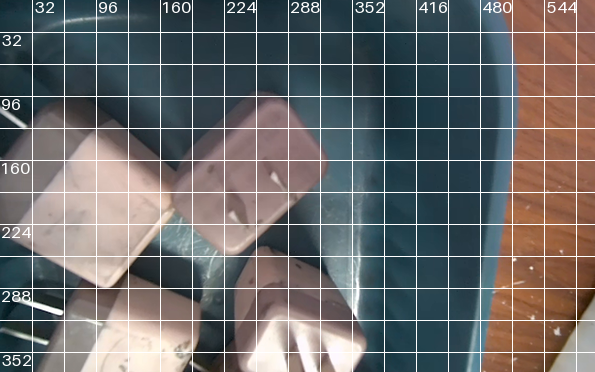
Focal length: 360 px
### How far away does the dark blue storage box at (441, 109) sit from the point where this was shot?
107 mm

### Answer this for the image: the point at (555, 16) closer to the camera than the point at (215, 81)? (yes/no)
no

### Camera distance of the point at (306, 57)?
132 mm

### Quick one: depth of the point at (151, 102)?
127 mm

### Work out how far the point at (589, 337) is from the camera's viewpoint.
201 mm

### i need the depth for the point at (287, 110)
93 mm

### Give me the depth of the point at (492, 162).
92 mm

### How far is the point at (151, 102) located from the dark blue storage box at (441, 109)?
97 mm

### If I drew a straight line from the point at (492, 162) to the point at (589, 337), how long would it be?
180 mm

